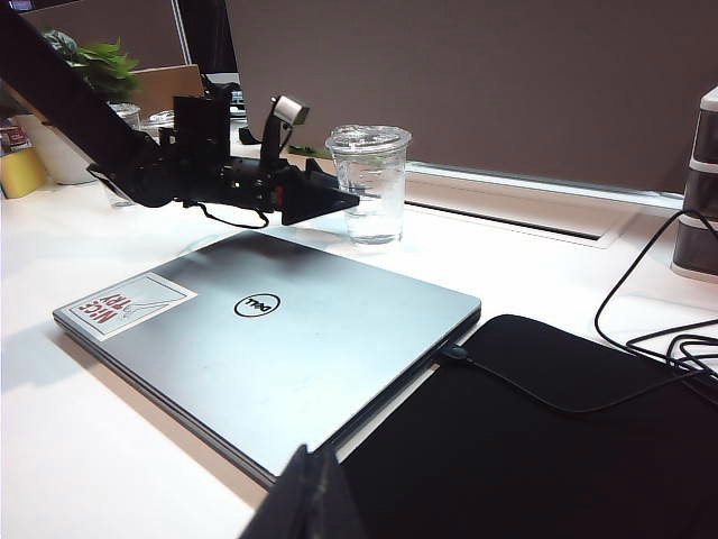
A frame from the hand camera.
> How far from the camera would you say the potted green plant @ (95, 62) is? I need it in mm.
969
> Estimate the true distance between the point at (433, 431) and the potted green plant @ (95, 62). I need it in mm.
987
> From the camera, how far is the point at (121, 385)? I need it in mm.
391
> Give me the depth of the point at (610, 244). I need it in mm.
545
